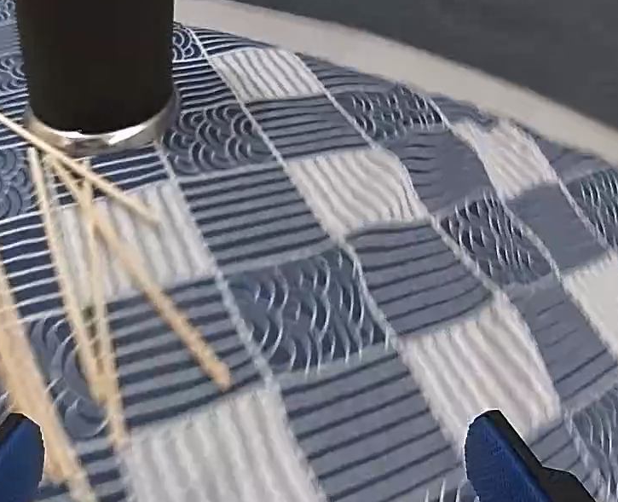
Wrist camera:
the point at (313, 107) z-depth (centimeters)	40
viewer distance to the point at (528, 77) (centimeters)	47
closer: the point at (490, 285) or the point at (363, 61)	point at (490, 285)
